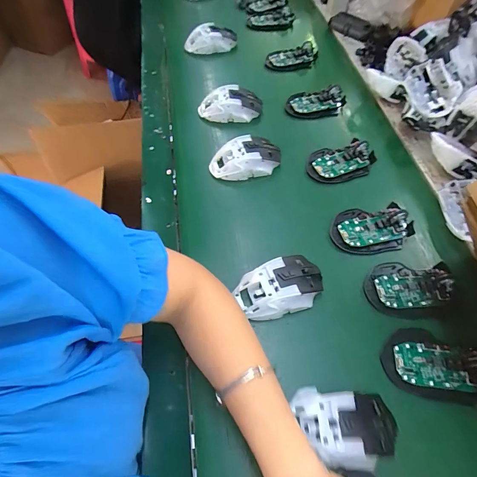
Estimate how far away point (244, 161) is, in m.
0.490
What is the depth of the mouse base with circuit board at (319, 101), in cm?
59.5
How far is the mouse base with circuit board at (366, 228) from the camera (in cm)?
44.5
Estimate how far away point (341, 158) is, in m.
0.500
